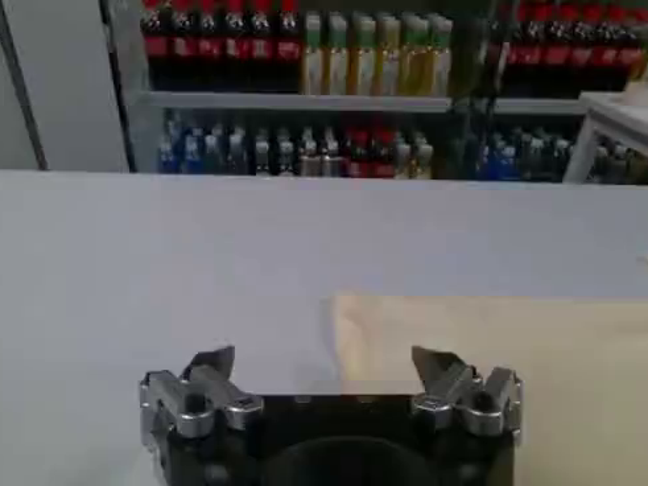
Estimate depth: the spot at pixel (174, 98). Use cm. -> 120.6 centimetres
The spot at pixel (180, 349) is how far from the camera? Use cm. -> 30.6 centimetres
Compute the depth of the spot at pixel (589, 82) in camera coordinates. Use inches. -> 52.7 inches
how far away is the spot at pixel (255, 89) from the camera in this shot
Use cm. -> 124.1 centimetres
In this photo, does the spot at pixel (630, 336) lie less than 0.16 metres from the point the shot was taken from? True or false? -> False
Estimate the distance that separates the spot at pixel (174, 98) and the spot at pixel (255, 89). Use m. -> 0.228 metres
